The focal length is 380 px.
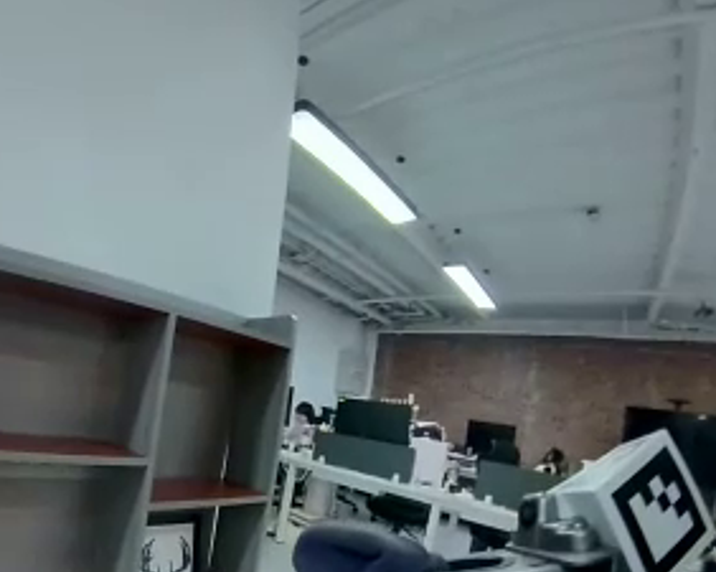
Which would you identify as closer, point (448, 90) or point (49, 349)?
point (49, 349)

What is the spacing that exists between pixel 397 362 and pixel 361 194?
139.86 inches

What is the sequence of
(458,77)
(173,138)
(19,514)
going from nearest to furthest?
(19,514)
(173,138)
(458,77)

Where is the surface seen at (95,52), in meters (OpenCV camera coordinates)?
(-0.420, -0.464, 0.576)

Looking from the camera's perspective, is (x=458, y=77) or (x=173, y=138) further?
(x=458, y=77)

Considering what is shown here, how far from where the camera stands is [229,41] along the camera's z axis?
883 millimetres

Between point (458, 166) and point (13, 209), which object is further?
point (458, 166)

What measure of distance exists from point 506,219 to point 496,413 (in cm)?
265.2

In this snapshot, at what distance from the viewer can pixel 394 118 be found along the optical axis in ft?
8.48

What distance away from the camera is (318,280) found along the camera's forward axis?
4577 mm

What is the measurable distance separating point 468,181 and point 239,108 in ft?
8.43

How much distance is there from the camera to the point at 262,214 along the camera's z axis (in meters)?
0.88

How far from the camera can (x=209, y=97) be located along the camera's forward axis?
2.605 feet

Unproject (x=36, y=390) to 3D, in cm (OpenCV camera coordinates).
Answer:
(-44.7, 12.8, 40.0)

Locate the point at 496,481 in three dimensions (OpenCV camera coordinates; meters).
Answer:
(0.912, 1.114, 2.250)

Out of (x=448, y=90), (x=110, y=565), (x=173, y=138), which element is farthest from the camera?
(x=448, y=90)

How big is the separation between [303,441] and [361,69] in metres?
2.83

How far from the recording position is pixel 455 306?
5.42 meters

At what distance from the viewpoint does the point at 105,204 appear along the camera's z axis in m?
0.55

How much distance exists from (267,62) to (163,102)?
15.95 inches

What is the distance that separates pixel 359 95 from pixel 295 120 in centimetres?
67.9

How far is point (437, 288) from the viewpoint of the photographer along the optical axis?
5104mm

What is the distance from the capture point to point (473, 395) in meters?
5.27
